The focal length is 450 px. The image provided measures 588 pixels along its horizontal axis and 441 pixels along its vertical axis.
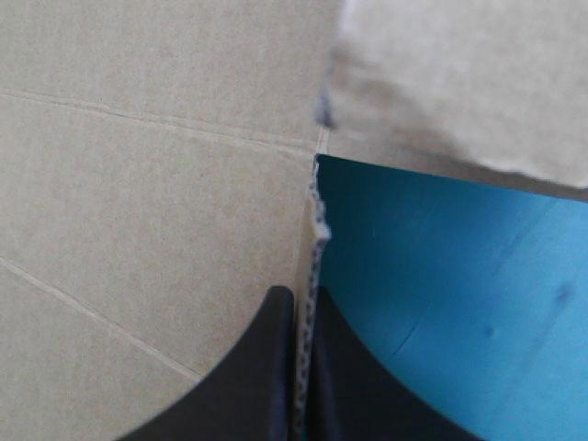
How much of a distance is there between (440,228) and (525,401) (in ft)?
0.300

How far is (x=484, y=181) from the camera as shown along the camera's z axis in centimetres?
23.0

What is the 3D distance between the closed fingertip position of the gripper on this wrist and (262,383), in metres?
0.048

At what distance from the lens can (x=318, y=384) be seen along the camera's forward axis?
0.257 ft

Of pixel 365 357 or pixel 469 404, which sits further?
pixel 469 404

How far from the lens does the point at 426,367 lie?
23.5cm

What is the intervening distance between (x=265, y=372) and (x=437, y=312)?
177 millimetres

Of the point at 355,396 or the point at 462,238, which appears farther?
the point at 462,238

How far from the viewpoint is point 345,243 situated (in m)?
0.251

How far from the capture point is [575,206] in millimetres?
216

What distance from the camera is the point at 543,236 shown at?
0.723 ft

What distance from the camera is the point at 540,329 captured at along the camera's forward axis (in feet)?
0.721

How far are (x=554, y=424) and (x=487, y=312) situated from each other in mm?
58

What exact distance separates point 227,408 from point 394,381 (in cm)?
2.9

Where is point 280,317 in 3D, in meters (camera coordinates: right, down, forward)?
(-0.003, 0.026, 0.099)

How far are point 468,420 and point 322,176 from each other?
145mm

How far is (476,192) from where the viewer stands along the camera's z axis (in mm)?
231

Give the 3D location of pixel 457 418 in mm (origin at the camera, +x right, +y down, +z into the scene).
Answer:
(83, 110, 229)

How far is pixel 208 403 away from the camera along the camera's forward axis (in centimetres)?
6.9

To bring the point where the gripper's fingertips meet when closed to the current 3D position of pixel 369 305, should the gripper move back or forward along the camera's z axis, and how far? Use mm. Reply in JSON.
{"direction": "forward", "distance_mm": 123}

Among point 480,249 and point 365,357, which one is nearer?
point 365,357

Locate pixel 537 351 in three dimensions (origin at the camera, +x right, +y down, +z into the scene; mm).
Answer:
(117, 73, 220)

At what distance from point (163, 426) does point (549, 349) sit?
214 millimetres

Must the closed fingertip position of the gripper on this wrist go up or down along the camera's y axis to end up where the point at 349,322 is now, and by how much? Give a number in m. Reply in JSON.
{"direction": "down", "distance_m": 0.035}

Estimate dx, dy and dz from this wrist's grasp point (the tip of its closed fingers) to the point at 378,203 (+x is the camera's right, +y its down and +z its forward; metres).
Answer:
(0.045, -0.030, 0.124)
